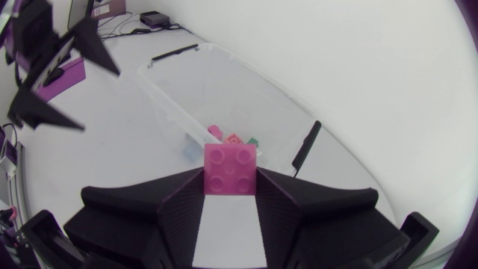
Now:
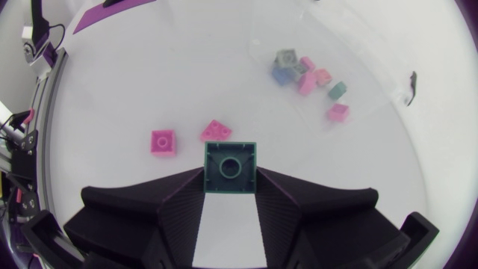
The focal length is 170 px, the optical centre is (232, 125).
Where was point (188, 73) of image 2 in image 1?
[118, 168]
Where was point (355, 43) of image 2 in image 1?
[274, 77]
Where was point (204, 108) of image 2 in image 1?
hidden
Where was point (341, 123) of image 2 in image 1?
hidden
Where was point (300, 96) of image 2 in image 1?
hidden
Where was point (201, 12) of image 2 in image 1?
[121, 92]
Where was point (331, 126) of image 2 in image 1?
hidden
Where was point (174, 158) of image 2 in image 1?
hidden
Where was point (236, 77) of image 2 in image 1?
[154, 164]
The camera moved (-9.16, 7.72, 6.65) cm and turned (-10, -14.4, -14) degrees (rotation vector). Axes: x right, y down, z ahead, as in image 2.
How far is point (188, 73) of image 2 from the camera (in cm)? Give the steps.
In image 1: (118, 168)
Lens distortion: too large to triangulate
Estimated depth ≈ 28.9 cm
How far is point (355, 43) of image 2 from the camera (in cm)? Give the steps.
In image 1: (274, 77)
Lens distortion: too large to triangulate
Estimated depth ≈ 42.8 cm
